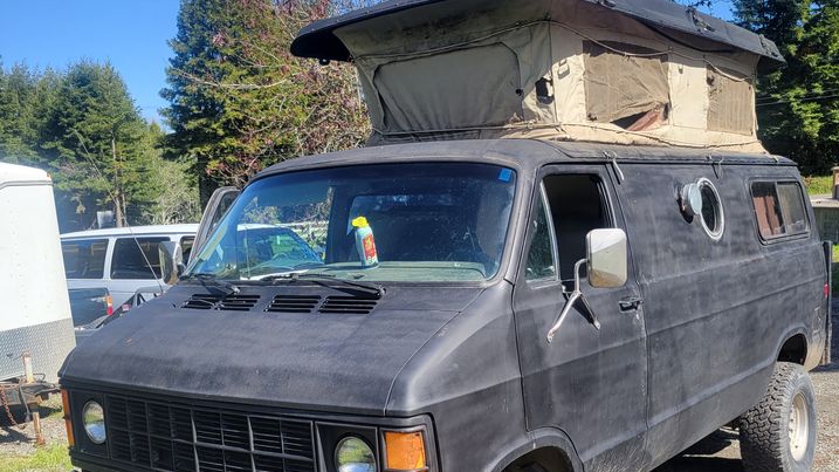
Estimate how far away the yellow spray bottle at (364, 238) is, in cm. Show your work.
Edge pixels: (359, 215), (370, 267)
Actual size ≈ 24.5 cm
Size in pixels = √((370 - 359)² + (267 - 215)²) = 53 px
Focal length ≈ 830 px
Distance = focal length × actual size / size in pixels = 830 × 24.5 / 53 = 383.7 cm
